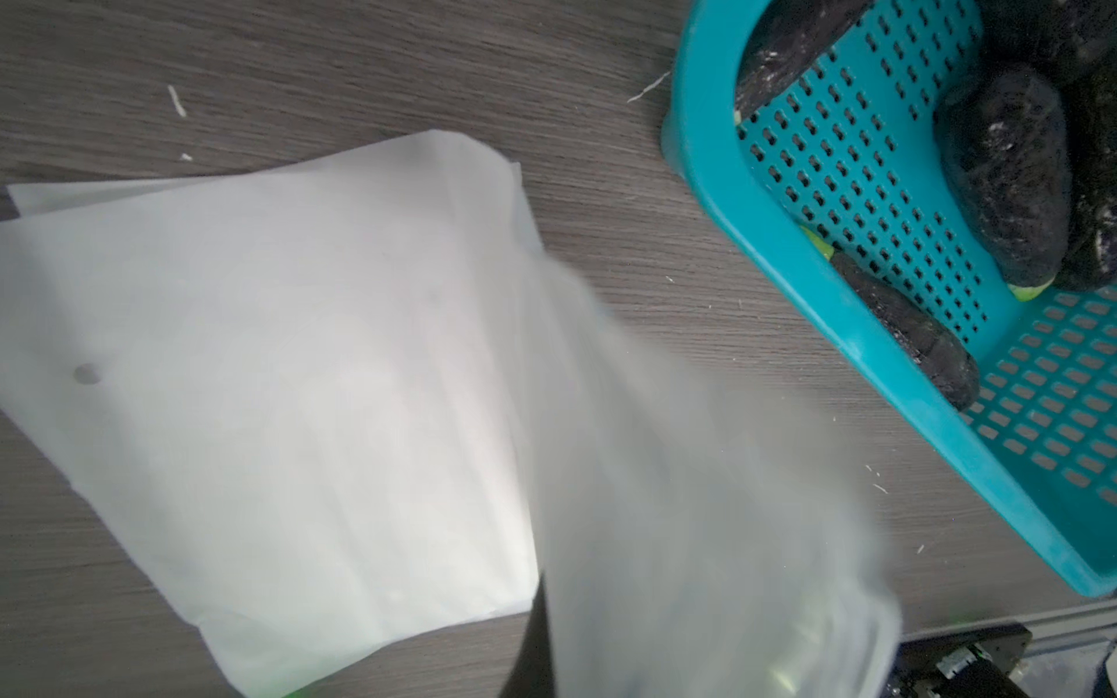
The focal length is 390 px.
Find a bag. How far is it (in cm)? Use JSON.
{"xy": [272, 393], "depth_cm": 17.3}
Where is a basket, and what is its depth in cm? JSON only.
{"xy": [725, 181], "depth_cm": 8.7}
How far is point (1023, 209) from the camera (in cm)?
20.3
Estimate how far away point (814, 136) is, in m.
0.200
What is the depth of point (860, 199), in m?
0.217
